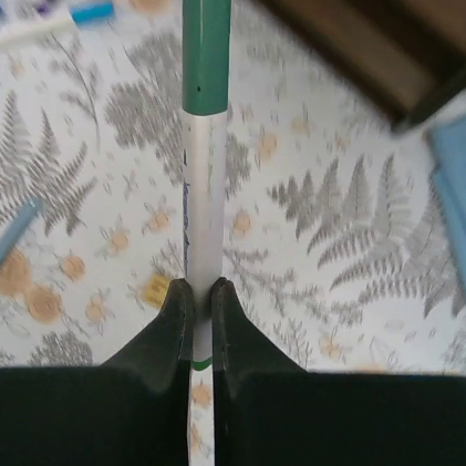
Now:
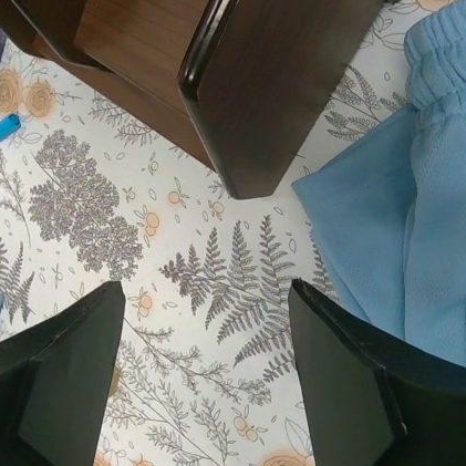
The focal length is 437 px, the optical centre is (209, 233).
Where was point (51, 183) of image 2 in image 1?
[144, 85]
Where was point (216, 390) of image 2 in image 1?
[306, 312]
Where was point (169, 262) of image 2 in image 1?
[280, 186]
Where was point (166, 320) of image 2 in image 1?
[263, 242]
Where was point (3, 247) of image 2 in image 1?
[55, 146]
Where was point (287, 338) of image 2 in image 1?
[388, 263]
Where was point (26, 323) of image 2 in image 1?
[70, 236]
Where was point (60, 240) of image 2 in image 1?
[143, 148]
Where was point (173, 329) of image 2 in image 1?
[269, 251]
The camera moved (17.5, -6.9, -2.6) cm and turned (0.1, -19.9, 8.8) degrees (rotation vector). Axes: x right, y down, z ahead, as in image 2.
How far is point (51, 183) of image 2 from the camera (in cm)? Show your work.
Same point in image 1: (144, 85)
Lens distortion: small
With the camera's turn undone = (144, 85) rotated by (-0.1, 19.9, -8.8) degrees = (275, 86)
Parallax in x = 275 - 51 = 224 px
Pixels from centre = 275 - 209 = 66 px
Depth = (focal length * move right - pixels from centre * move ahead) / parallax = (437 * 17.5 - 66 * (-2.6)) / 224 = (7647.5 - (-171.6)) / 224 = 7819.1 / 224 = 34.9 cm
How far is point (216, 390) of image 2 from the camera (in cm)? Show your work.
Same point in image 1: (306, 312)
Lens distortion: small
With the camera's turn undone = (306, 312) rotated by (-0.1, 19.9, -8.8) degrees = (500, 294)
Parallax in x = 500 - 216 = 284 px
Pixels from centre = 500 - 209 = 291 px
Depth = (focal length * move right - pixels from centre * move ahead) / parallax = (437 * 17.5 - 291 * (-2.6)) / 284 = (7647.5 - (-756.6)) / 284 = 8404.1 / 284 = 29.6 cm
